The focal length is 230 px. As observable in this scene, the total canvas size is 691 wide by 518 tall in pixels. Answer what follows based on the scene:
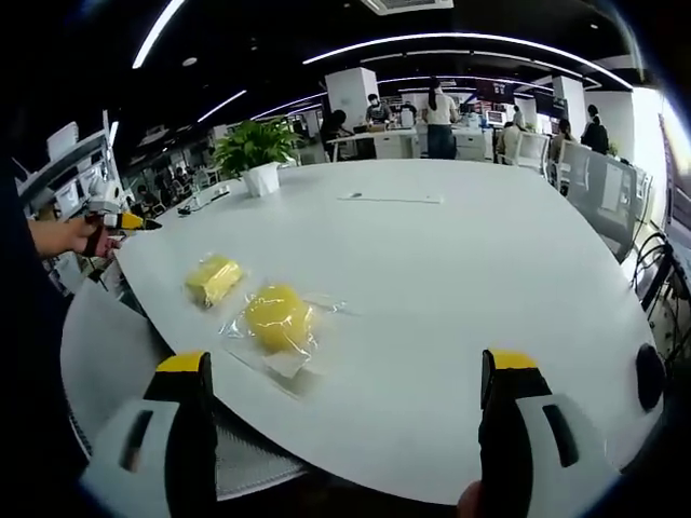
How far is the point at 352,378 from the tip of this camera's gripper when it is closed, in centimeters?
9.7

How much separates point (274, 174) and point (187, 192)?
18.527 ft

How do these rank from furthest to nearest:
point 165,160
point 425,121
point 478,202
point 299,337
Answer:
point 165,160, point 425,121, point 478,202, point 299,337

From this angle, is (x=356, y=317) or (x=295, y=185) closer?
(x=356, y=317)

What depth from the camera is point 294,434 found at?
151mm

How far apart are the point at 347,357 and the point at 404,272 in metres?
0.158

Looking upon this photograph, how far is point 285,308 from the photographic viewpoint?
244 millimetres

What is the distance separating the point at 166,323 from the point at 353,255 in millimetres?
364

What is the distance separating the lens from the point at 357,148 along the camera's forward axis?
4.045 m

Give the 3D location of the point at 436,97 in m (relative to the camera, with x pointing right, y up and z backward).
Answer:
(1.066, 1.876, -2.085)

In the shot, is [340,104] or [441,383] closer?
[441,383]

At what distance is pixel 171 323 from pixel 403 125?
542.8cm

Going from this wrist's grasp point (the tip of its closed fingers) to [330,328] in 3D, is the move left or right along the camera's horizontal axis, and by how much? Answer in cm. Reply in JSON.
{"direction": "left", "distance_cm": 3.1}

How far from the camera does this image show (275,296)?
260 mm

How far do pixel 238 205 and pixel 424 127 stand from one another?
2882 millimetres

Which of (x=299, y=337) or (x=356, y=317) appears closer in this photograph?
(x=299, y=337)

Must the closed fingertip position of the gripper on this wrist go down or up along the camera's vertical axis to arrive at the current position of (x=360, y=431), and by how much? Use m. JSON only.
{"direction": "down", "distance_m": 0.094}

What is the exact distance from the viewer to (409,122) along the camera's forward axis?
442.9 centimetres

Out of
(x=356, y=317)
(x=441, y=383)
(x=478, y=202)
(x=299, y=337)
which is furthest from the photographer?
(x=478, y=202)

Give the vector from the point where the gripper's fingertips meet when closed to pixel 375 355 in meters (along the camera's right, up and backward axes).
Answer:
(0.017, -0.049, -0.090)

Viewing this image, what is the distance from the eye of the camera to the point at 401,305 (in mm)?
272

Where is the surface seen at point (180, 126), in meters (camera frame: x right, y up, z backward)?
(-4.455, 3.428, -4.130)

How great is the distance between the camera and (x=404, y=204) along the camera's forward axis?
1.808 ft

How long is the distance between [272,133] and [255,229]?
0.462m

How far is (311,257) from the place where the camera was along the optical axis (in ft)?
1.332

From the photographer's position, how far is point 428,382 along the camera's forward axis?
0.586 feet

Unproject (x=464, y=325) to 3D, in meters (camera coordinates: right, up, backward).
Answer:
(0.133, -0.080, -0.225)
